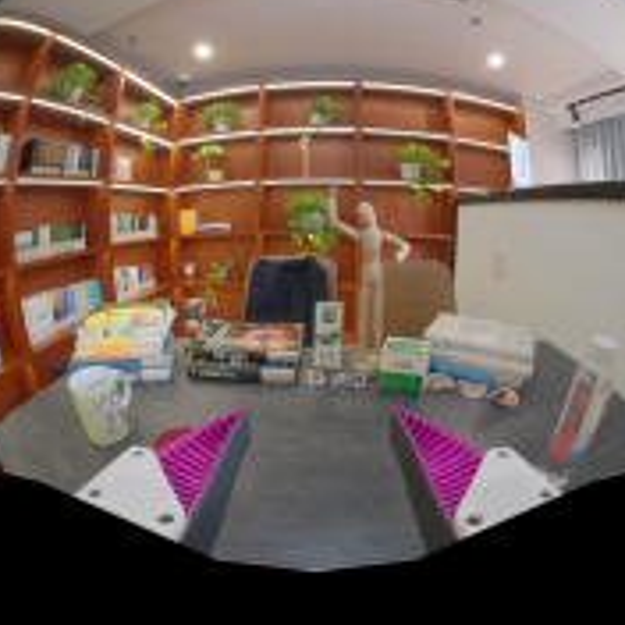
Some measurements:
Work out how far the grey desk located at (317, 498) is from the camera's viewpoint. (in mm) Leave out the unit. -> 309
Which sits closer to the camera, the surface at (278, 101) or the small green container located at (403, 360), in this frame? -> small green container located at (403, 360)
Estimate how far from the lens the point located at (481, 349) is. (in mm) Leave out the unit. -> 524
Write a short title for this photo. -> Gripper at a Library Desk
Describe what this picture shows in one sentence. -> A gripper with two magenta-lined fingers reaches over a dark grey desk holding books, a mug, a clear bottle and a wooden mannequin, with plant-filled wooden shelves behind.
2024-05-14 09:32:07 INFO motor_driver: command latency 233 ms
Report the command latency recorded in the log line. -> 233 ms
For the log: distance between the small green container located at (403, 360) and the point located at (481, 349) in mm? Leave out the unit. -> 164
